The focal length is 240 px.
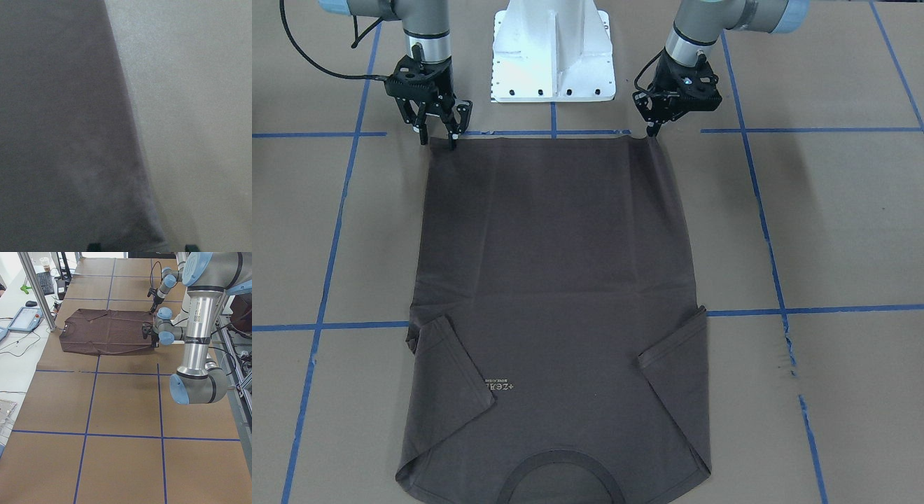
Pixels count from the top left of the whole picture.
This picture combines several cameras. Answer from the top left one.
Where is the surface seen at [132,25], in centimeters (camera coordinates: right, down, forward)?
(0.6, -8.9, 21.6)

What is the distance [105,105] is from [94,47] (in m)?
0.056

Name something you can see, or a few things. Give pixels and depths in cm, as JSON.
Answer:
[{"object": "shirt", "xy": [59, 131], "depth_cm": 17.7}]

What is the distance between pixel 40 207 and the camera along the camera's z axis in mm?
159

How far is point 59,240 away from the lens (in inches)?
5.99

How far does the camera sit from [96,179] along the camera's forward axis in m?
0.166

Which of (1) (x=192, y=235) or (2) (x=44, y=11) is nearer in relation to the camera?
(1) (x=192, y=235)

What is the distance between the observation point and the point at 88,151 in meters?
0.173

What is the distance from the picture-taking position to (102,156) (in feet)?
0.565

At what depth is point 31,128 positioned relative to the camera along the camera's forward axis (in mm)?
177

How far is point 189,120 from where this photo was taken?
184mm

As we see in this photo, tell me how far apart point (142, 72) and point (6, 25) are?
12.6 centimetres

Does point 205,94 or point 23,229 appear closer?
point 23,229

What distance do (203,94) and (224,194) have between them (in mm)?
77

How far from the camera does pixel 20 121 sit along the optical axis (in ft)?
0.587

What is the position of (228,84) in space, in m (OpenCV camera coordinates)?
(0.083, -0.034, 0.197)

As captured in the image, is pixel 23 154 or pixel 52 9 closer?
pixel 23 154

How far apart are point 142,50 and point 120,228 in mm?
140
